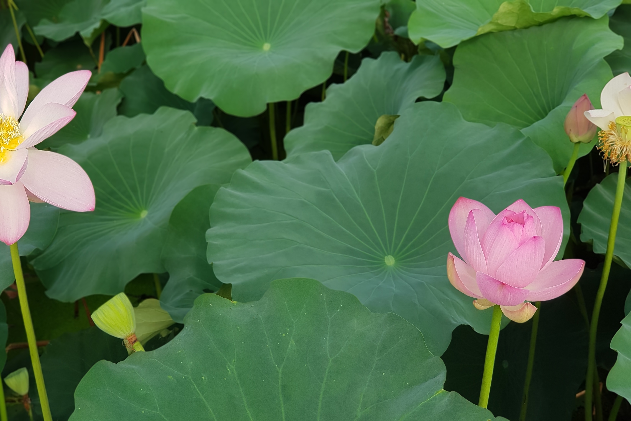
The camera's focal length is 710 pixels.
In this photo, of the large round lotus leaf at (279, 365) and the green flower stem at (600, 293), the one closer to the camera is the large round lotus leaf.
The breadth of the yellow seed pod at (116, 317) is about 1.8 inches.
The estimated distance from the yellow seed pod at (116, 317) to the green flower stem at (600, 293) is 25.4 inches.
